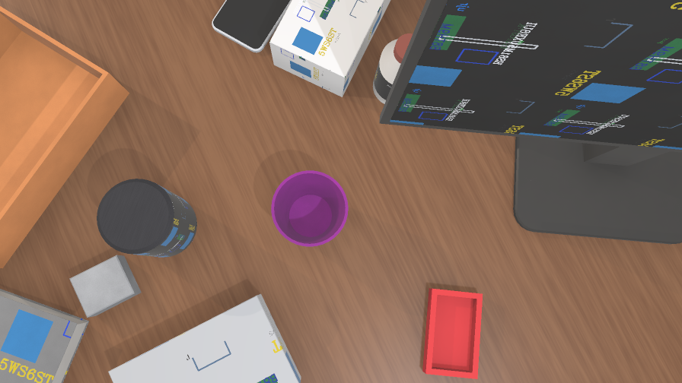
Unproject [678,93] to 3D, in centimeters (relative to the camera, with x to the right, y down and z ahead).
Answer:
(24.8, -7.2, 38.7)

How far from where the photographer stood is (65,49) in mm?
579

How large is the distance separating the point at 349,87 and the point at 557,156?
0.27 meters

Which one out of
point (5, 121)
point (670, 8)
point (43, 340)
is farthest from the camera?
point (5, 121)

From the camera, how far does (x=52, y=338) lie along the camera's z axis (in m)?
0.56

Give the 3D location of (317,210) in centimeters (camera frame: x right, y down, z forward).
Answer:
(-2.8, 2.3, 62.6)

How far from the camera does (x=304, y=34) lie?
0.59m

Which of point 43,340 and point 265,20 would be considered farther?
point 265,20

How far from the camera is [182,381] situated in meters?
0.55

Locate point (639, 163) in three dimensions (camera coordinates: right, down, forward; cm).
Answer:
(36.7, -3.5, 64.8)

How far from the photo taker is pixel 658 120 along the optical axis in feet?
1.47

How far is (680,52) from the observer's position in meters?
0.32

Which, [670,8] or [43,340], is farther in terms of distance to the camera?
[43,340]

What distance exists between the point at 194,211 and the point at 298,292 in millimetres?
156

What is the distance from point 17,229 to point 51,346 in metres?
0.14

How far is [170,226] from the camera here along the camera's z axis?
1.684ft

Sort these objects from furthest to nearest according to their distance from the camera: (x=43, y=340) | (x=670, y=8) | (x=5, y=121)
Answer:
(x=5, y=121), (x=43, y=340), (x=670, y=8)

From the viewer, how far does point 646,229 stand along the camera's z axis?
0.64 metres

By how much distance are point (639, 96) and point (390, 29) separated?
344mm

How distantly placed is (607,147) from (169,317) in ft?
1.75

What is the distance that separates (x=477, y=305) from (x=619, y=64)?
33.5cm

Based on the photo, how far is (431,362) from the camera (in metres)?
0.59
